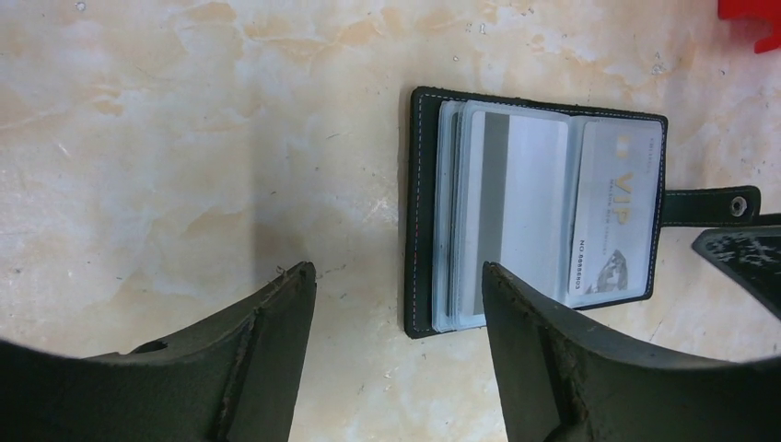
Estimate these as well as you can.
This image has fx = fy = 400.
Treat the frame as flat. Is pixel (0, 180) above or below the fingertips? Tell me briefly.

In the frame, pixel (0, 180) is above the fingertips.

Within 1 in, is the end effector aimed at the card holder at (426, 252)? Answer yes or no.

Yes.

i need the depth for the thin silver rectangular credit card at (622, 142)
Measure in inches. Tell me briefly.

7.8 in, roughly.

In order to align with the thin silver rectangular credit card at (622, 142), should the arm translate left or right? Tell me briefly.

Going by the photo, right.

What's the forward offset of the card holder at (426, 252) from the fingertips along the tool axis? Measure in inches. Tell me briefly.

About 0.6 in, forward only.

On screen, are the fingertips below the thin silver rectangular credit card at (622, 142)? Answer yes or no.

Yes.

